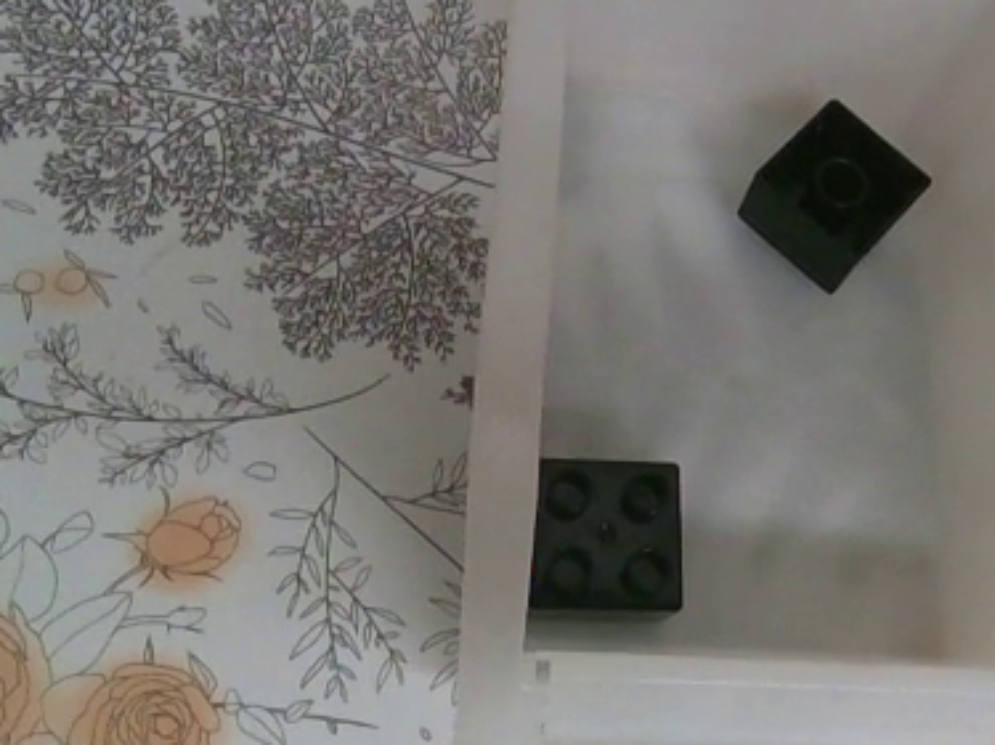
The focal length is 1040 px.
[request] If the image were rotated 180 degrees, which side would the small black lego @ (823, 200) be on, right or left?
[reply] Left
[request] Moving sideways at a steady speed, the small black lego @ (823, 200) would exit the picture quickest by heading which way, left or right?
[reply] Right
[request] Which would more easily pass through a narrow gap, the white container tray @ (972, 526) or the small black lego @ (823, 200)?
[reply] The small black lego
